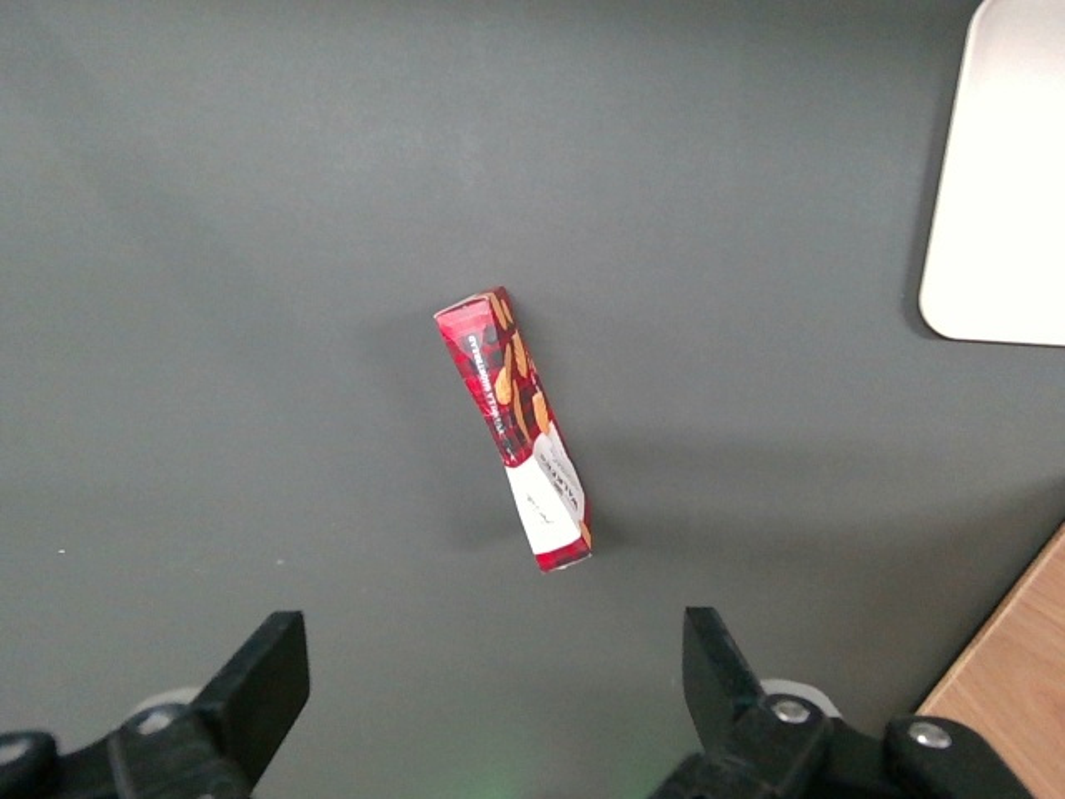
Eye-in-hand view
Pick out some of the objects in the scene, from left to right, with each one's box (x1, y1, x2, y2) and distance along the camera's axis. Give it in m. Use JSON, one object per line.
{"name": "red snack box", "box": [434, 286, 591, 573], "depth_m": 0.444}
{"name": "brown wooden board", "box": [919, 526, 1065, 799], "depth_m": 0.536}
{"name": "white plastic tray", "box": [920, 0, 1065, 346], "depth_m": 0.522}

